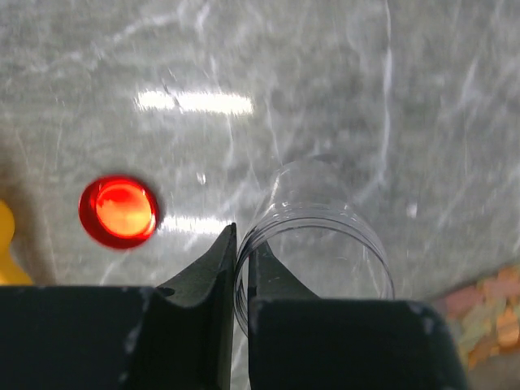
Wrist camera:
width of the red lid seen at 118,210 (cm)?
Maybe 7 centimetres.

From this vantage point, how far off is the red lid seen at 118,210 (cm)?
That's 27 centimetres.

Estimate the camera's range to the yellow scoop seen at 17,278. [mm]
262 millimetres from the camera.

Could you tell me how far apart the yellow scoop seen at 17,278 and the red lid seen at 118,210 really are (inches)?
Straight line: 4 inches.

